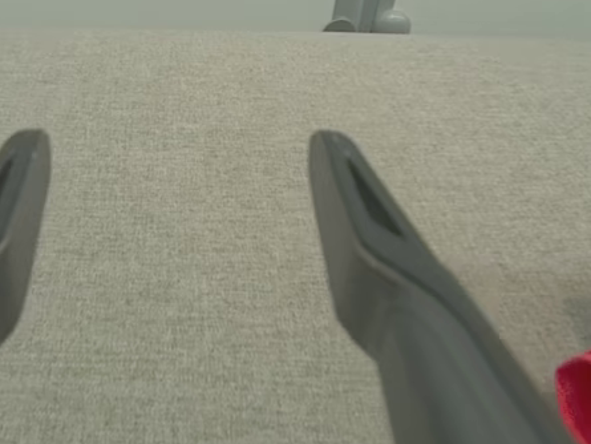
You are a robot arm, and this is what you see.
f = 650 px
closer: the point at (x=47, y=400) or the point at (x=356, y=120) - The point at (x=47, y=400).
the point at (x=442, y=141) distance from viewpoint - 0.300 m.
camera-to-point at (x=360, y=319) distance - 0.088 m.
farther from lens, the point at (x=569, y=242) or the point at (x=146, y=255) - The point at (x=569, y=242).
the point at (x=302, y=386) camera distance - 0.197 m.
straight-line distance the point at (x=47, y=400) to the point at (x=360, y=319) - 0.124 m.
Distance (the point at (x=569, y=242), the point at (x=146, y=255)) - 0.151 m.
